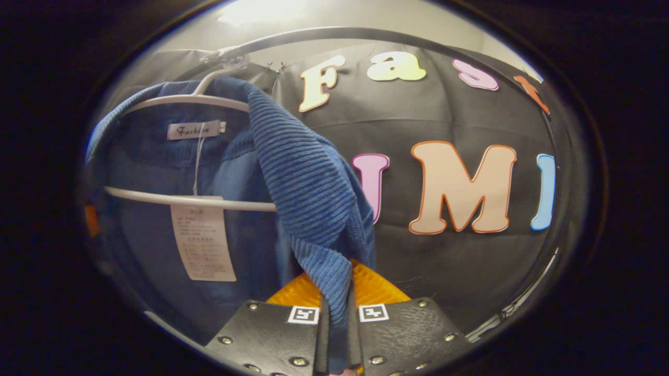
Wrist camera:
[INFO] the surface at (472,147) / the surface at (383,157) distance: 0.293m
[INFO] depth difference (the surface at (383,157) farther than the surface at (232,267)): 0.363m
[INFO] the surface at (421,262) → the surface at (341,97) length: 0.739m
[INFO] larger camera distance the surface at (421,262) or the surface at (472,147): the surface at (421,262)
